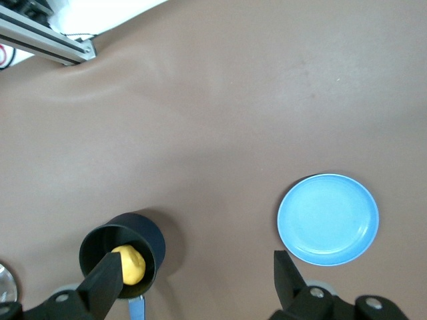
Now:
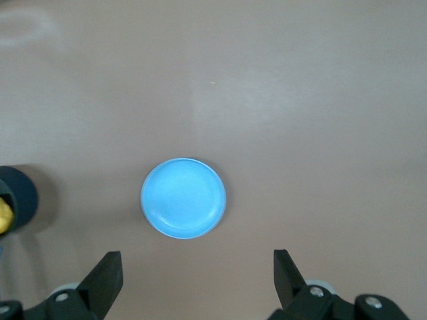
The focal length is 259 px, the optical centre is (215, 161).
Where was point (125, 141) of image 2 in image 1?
[247, 166]
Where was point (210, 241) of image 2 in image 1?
[362, 263]
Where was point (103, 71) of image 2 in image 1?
[210, 94]
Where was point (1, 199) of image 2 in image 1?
[130, 246]
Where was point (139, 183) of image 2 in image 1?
[269, 209]
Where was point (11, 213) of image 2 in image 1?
[143, 260]
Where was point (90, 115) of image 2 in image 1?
[204, 144]
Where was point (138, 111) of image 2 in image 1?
[256, 130]
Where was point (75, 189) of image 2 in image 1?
[200, 226]
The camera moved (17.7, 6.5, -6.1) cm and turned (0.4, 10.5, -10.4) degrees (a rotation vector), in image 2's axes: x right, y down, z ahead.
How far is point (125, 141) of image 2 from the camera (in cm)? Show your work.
In image 1: (247, 166)
Lens distortion: small
Without the rotation = (247, 166) rotated by (-0.4, -10.5, 10.4) degrees = (198, 169)
Disparity in x = 198 − 125 = 73 px
Pixels from centre = 198 − 215 = -17 px
Depth = (focal length × move right − pixels from centre × move ahead) / disparity = (259 × 17.7 − (-17) × (-6.1)) / 73 = (4584.3 − 103.7) / 73 = 4480.6 / 73 = 61.4 cm
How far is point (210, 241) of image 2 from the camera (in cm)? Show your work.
In image 1: (362, 263)
Lens distortion: small
Without the rotation = (362, 263) rotated by (-0.4, -10.5, 10.4) degrees = (286, 276)
Disparity in x = 286 − 210 = 76 px
Pixels from centre = 286 − 215 = 71 px
Depth = (focal length × move right − pixels from centre × move ahead) / disparity = (259 × 17.7 − 71 × (-6.1)) / 76 = (4584.3 − (-433.1)) / 76 = 5017.4 / 76 = 66.0 cm
